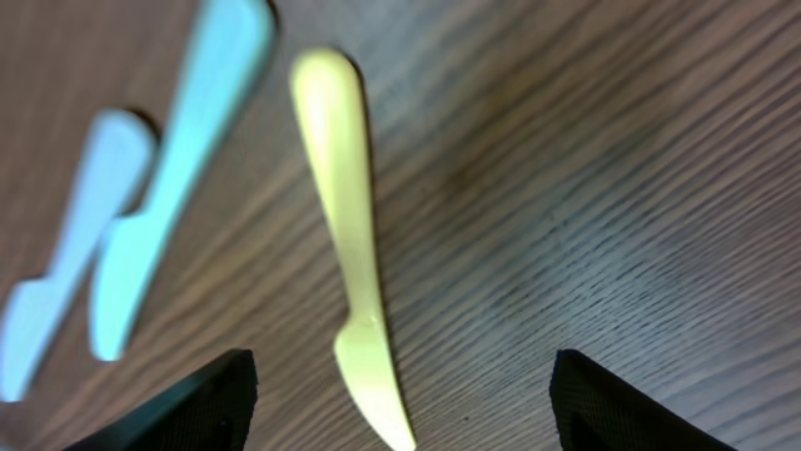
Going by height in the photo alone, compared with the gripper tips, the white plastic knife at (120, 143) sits higher.
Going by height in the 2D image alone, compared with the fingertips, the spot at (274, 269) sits higher.
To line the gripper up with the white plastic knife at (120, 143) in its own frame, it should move 10.3 centimetres to the left and 3.6 centimetres up.
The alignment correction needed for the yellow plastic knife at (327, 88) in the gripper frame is 2.3 centimetres to the left and 5.7 centimetres up.
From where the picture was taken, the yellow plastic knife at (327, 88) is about 13.0 centimetres away.
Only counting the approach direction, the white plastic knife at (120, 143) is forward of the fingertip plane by 7.5 centimetres.
